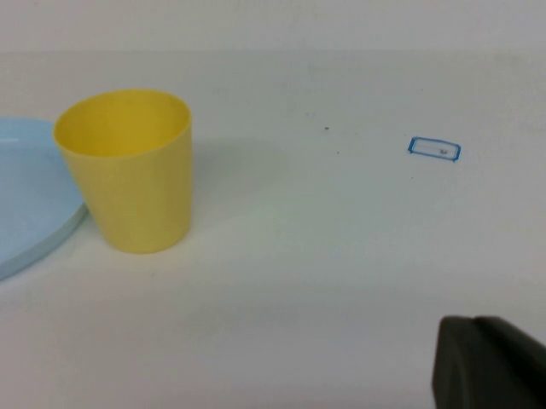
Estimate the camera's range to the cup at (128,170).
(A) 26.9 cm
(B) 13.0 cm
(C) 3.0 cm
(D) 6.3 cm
A
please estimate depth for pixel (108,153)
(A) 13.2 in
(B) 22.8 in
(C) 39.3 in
A
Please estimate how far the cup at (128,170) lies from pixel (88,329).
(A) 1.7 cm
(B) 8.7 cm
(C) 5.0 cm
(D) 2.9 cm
B
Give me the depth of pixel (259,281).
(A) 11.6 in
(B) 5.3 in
A
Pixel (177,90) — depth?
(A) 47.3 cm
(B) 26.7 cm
A
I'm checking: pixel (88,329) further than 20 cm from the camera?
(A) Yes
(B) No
A
